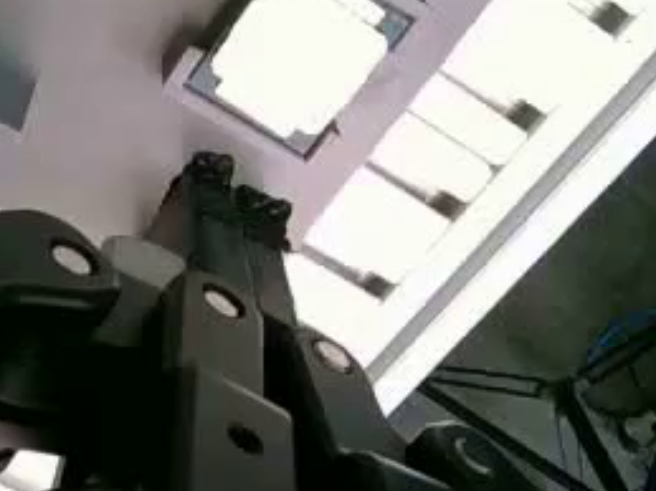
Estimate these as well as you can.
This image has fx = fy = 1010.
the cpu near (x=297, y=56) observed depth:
313 mm
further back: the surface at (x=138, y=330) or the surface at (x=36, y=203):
The surface at (x=36, y=203)
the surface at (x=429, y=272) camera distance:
385 mm
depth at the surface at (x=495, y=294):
394 mm
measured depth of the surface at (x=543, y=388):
1389 mm
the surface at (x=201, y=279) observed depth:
125 mm
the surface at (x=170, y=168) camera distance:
341 mm
